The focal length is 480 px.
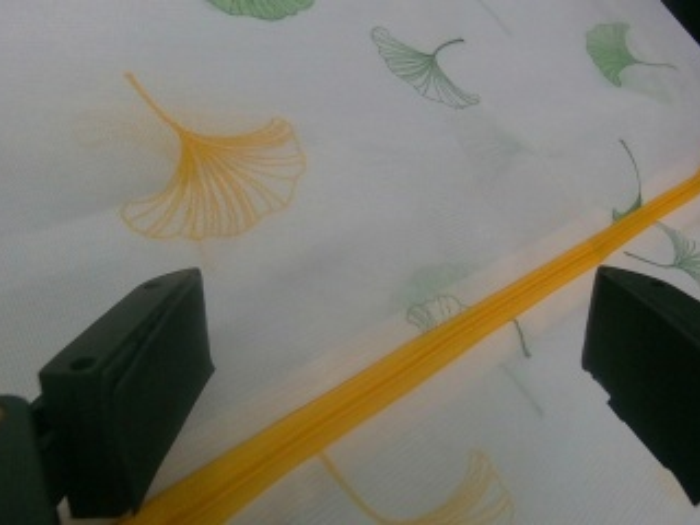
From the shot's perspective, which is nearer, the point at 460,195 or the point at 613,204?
the point at 460,195

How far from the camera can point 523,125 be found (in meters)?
0.222

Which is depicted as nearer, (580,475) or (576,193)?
(580,475)

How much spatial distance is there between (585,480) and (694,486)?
0.299 ft

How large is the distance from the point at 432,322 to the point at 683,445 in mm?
85

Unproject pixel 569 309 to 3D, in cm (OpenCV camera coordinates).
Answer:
(8.5, 1.8, 18.2)

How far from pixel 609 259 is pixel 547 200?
0.123 feet

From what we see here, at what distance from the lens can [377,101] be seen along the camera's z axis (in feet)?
0.610

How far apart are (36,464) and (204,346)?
0.044 m

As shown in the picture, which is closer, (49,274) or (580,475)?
(49,274)

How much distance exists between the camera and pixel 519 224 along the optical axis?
19.1 centimetres

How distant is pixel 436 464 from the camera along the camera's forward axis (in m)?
0.133

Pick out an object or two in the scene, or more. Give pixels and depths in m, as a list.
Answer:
- zipper [412, 366]: 0.143 m

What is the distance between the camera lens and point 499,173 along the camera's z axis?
200mm

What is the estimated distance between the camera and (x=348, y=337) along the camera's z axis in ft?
0.455

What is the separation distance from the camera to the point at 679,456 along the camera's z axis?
2.89 inches

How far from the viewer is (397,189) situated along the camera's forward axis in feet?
0.563

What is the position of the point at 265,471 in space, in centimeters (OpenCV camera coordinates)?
(-2.0, 5.1, 11.4)
